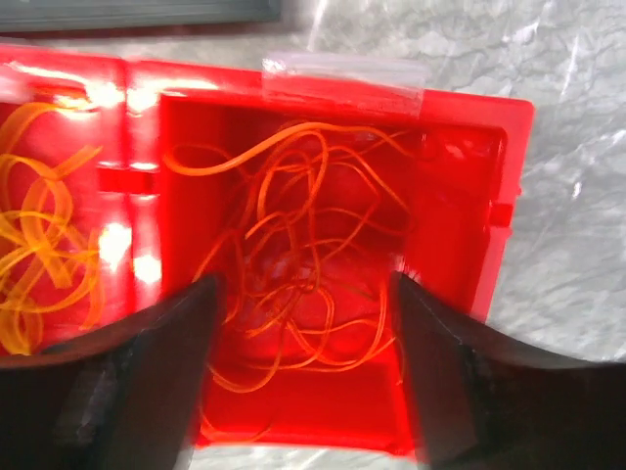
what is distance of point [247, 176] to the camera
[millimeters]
Maybe 190 mm.
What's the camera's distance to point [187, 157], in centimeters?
12.7 cm from the camera.
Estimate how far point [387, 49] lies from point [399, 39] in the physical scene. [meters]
Looks like 0.007 m.
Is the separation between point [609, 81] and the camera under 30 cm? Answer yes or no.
Yes
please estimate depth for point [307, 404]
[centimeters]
The depth is 20.2 cm.
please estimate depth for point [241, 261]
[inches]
I'd say 8.0 in.
